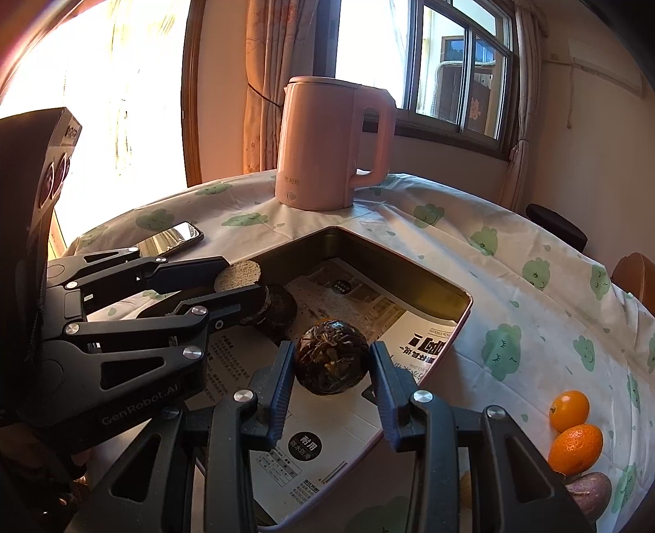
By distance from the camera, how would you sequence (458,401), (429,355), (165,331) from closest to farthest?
(165,331) < (458,401) < (429,355)

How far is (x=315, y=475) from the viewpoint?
0.106 meters

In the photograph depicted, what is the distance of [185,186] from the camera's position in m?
0.906

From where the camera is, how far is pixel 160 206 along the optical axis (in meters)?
0.324

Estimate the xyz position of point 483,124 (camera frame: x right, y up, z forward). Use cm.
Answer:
(123.6, 126.8, 144.7)

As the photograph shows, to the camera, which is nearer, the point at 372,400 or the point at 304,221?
the point at 372,400

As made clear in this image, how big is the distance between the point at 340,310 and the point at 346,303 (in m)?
0.011

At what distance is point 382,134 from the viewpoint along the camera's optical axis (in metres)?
0.314

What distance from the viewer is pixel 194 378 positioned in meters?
0.076

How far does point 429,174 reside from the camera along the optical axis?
1370 millimetres

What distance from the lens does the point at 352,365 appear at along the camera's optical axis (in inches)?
3.95

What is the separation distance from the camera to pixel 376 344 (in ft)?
0.353

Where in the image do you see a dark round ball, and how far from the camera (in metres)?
(330,357), 0.099 metres

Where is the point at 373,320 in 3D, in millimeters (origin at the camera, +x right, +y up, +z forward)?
(36, -32, 205)

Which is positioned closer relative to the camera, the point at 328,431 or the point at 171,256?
the point at 328,431

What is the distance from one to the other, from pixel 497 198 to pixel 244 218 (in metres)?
2.282

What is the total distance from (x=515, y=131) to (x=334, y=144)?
2.196 metres

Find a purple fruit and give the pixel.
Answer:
(590, 494)

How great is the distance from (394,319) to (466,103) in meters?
1.831
